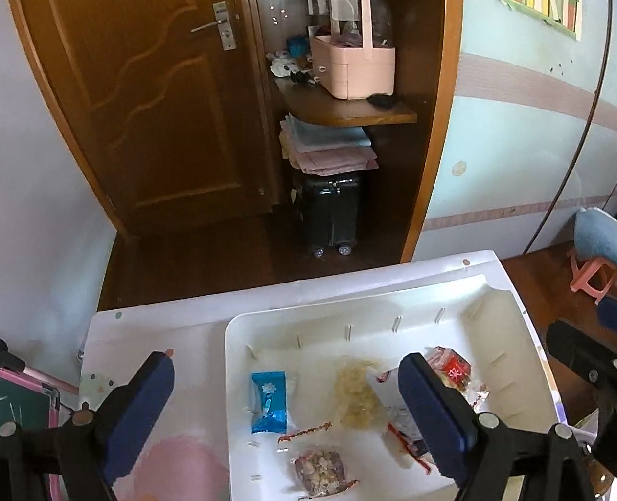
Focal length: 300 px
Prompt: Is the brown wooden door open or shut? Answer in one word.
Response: Shut

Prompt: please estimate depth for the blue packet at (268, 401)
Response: 28.0 cm

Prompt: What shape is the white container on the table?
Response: It is roughly rectangular with rounded corners.

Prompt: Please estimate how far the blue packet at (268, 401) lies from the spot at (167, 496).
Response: 17.2 cm

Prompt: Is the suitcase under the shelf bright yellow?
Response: No, it's black.

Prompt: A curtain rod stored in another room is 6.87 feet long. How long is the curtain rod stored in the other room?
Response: 6.87 feet

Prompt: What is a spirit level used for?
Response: A spirit level is used to check whether a surface is perfectly horizontal or vertical.

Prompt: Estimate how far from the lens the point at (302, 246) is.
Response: 130.2 cm

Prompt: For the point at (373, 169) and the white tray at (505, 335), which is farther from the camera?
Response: The point at (373, 169)

